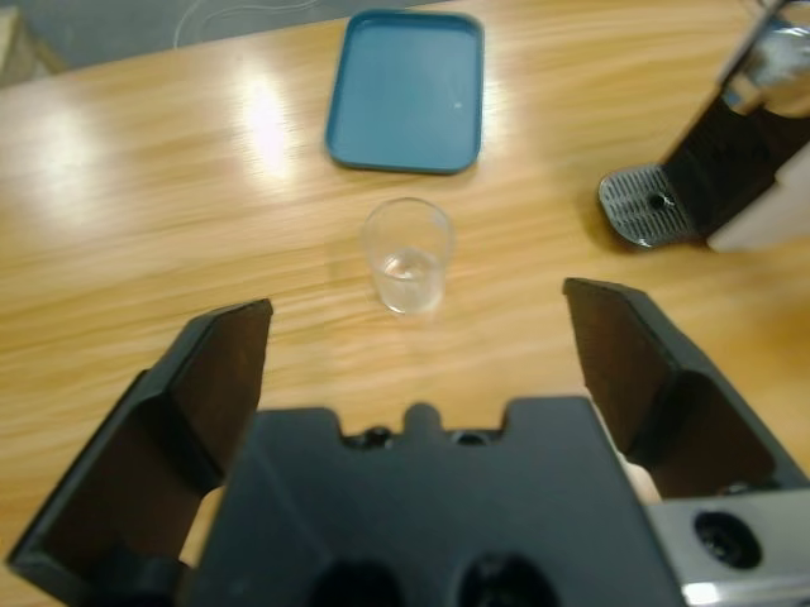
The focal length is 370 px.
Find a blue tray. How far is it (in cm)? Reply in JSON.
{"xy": [409, 82], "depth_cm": 44.3}
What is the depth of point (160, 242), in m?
0.38
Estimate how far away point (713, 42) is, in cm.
46.1
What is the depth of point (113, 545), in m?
0.06
